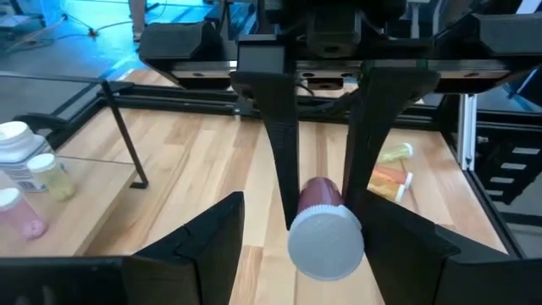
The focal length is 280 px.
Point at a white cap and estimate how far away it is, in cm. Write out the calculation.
Position in the image: (326, 248)
Edges: (288, 243), (363, 243)
Span in the image = 363 - 288 = 75 px
Physical span ~ 2.6 cm
Depth = focal length * physical span / span in the image = 280 * 2.6 / 75 = 9.7 cm
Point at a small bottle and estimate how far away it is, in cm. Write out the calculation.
Position in the image: (46, 169)
Edges: (35, 156), (71, 197)
Span in the image = sqrt((71 - 35)**2 + (197 - 156)**2) = 55 px
Physical span ~ 6.6 cm
Depth = focal length * physical span / span in the image = 280 * 6.6 / 55 = 33.6 cm
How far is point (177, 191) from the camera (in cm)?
42.7
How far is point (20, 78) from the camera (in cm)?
237.4
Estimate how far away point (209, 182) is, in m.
0.44
